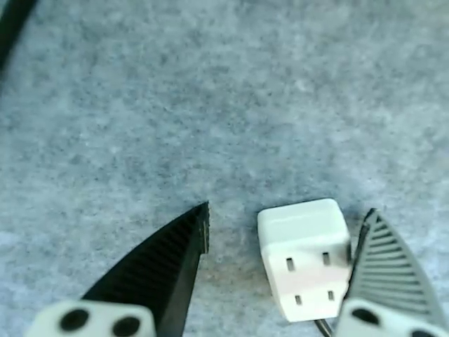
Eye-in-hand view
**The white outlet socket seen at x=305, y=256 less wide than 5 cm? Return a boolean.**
True

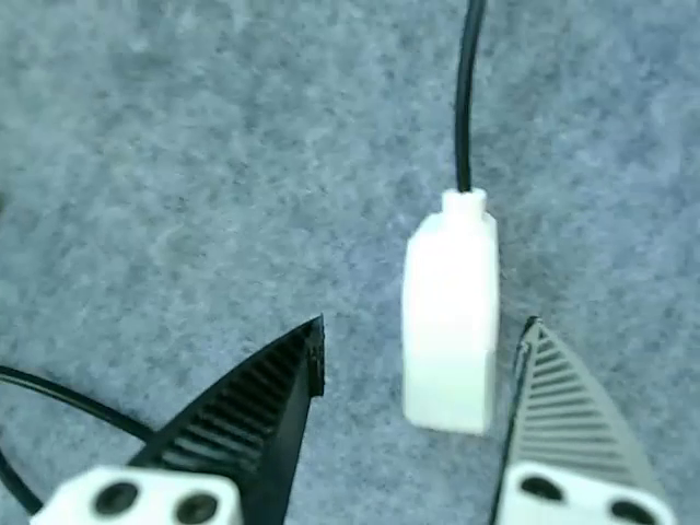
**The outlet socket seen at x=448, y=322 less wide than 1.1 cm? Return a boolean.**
False

